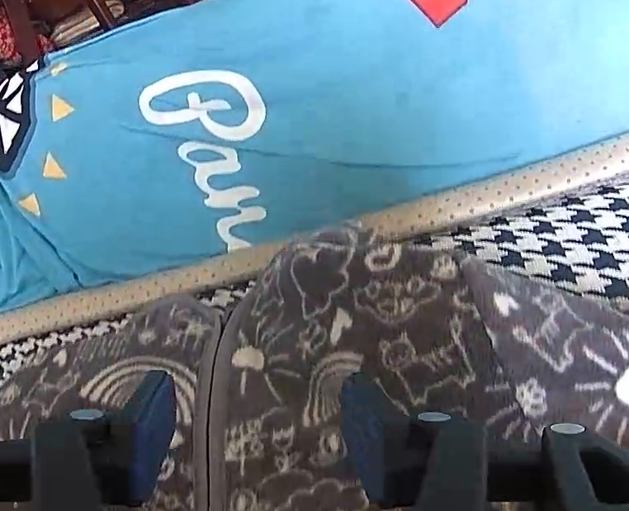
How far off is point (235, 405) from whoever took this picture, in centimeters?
About 28.5 cm

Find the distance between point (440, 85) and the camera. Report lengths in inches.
About 15.1 in

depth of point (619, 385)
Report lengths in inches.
About 8.5 in

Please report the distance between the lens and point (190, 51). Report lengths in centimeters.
About 39.8 cm

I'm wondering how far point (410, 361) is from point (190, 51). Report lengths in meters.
About 0.267 m

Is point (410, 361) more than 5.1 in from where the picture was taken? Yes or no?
Yes

